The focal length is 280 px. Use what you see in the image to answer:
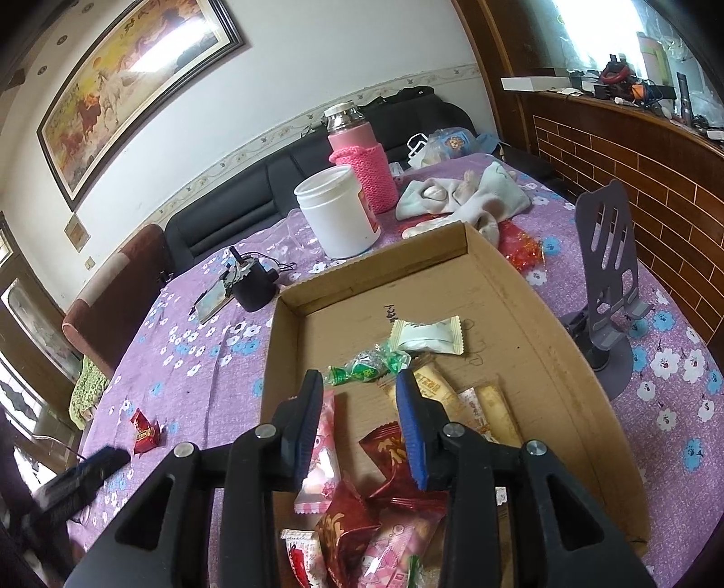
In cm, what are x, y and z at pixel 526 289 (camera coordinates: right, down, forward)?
(11.9, -1.0, 17.2)

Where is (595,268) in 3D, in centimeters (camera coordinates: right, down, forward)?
(12.1, -1.8, 10.3)

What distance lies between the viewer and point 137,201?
4.605 ft

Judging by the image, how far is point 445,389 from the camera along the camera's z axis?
6.14 inches

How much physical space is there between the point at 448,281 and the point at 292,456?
0.219 meters

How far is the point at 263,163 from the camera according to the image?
4.193 feet

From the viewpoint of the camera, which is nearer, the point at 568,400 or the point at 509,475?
the point at 509,475

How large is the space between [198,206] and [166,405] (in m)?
1.441

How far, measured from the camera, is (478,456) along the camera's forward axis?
0.064m

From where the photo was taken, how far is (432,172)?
1.490ft

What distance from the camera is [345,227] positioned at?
338mm

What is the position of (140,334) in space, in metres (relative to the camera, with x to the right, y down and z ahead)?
(-0.522, 0.074, 0.509)

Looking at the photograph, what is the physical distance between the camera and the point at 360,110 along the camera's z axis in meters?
1.191

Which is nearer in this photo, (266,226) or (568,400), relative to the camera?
(568,400)

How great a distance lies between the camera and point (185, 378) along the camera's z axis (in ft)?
1.032

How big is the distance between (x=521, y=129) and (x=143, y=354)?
1.589 metres

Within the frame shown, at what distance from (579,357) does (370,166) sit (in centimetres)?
36.2

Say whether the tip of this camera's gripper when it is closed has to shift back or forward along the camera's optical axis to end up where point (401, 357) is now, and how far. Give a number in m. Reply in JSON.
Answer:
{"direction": "forward", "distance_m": 0.063}

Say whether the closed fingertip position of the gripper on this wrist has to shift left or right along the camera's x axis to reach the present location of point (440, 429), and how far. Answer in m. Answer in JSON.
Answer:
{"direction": "right", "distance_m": 0.024}

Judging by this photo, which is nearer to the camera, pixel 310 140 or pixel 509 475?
pixel 509 475

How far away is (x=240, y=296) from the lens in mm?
354

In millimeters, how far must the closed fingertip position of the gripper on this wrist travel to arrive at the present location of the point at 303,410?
44

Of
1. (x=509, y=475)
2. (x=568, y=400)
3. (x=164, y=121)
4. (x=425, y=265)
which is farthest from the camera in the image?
(x=164, y=121)

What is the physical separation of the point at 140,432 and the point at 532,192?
24.30 inches

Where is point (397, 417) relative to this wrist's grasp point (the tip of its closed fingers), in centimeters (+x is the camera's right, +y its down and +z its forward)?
(2.5, 4.1, 4.9)

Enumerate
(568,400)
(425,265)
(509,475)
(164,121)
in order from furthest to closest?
(164,121) → (425,265) → (568,400) → (509,475)

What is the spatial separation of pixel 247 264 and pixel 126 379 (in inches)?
14.25
